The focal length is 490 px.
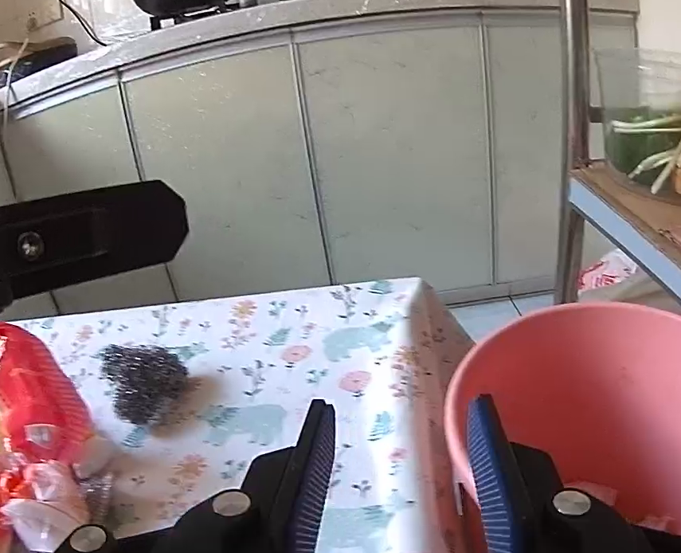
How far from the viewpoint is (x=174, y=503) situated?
26.2 centimetres

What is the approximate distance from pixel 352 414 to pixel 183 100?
880 millimetres

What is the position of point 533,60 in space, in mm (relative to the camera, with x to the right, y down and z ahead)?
(401, -467, 922)

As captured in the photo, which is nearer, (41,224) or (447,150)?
(41,224)

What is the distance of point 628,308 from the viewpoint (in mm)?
326

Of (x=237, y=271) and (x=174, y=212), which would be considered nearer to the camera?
(x=174, y=212)

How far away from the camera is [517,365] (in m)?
0.338

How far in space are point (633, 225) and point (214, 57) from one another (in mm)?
856

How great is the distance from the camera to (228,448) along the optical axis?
0.983 ft

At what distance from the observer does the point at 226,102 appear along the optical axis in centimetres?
97.6

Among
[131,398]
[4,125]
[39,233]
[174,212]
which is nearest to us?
[39,233]

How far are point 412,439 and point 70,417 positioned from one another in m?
0.216

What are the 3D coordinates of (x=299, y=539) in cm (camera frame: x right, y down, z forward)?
(-0.8, 4.6, 7.8)

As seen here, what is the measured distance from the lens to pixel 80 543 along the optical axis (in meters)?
0.066

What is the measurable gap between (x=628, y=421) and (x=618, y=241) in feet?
0.693

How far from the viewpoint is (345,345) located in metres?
0.374

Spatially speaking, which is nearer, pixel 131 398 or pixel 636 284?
pixel 131 398

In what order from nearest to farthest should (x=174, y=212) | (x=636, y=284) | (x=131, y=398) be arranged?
(x=174, y=212) → (x=131, y=398) → (x=636, y=284)

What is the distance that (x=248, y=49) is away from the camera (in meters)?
0.925

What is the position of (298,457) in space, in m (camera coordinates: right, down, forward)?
(-0.009, 0.037, 0.096)

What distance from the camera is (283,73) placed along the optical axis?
95.0 cm

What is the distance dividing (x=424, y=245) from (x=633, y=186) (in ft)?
2.276

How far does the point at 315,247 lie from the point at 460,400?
0.871m
